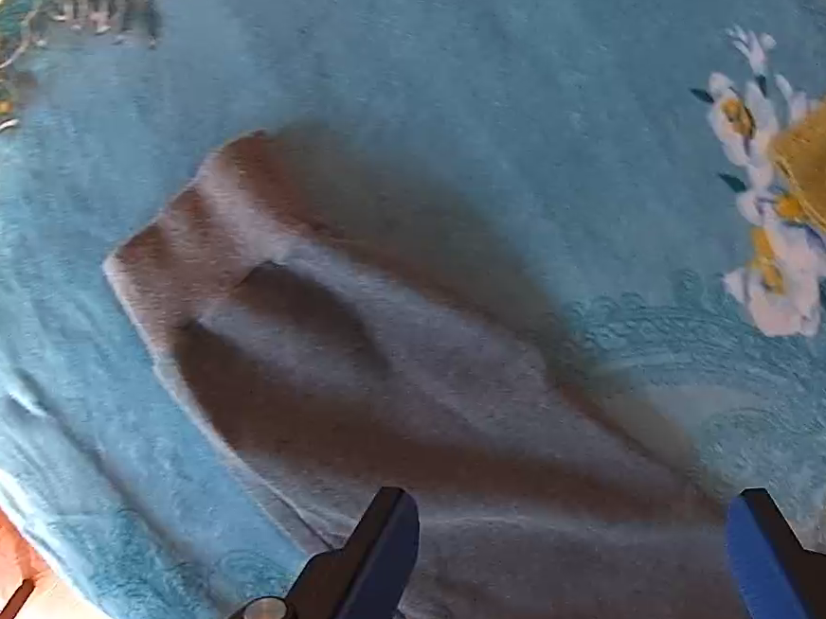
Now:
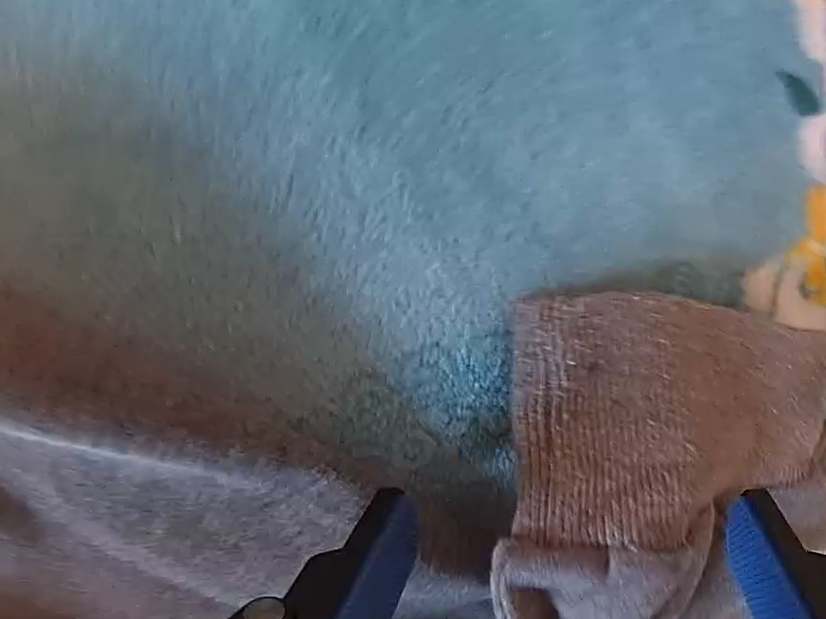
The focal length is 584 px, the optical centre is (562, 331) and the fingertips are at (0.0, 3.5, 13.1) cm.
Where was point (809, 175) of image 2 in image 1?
[749, 222]
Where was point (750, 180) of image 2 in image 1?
[714, 227]
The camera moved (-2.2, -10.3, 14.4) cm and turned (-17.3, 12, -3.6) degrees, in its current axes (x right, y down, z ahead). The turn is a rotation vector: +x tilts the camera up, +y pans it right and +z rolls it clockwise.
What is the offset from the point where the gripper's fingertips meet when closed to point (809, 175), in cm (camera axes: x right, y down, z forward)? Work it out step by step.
Same point in image 1: (749, 222)
Lens distortion: noticeable, but triangulation still works here
With the camera's turn undone = (749, 222) rotated by (17.3, -12, 3.6) degrees = (645, 42)
Parallax in x = 645 − 809 = -164 px
Pixels from centre = 645 − 562 = 83 px
Depth = (focal length × move right − pixels from centre × move ahead) ÷ parallax = (584 × (-2.2) − 83 × 14.4) ÷ (-164) = (-1284.8 − 1195.2) ÷ (-164) = -2480 ÷ (-164) = 15.1 cm
Right of the camera ≈ 7.0 cm
Down from the camera ≈ -4.4 cm
Offset = (right, down, depth) − fingertips = (7.0, -4.4, 15.1) − (0.0, 3.5, 13.1) = (7.0, -7.9, 2.0) cm
Between the fingers? no
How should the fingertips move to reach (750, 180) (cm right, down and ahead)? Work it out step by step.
Same point in image 1: (714, 227)
Lens distortion: small
With the camera's turn undone = (714, 227) rotated by (17.3, -12, 3.6) degrees = (609, 42)
Parallax in x = 609 − 750 = -141 px
Pixels from centre = 609 − 562 = 47 px
Depth = (focal length × move right − pixels from centre × move ahead) ÷ parallax = (584 × (-2.2) − 47 × 14.4) ÷ (-141) = (-1284.8 − 676.8) ÷ (-141) = -1961.6 ÷ (-141) = 13.9 cm
Right of the camera ≈ 4.8 cm
Down from the camera ≈ -3.8 cm
Offset = (right, down, depth) − fingertips = (4.8, -3.8, 13.9) − (0.0, 3.5, 13.1) = (4.8, -7.3, 0.8) cm
Between the fingers? no
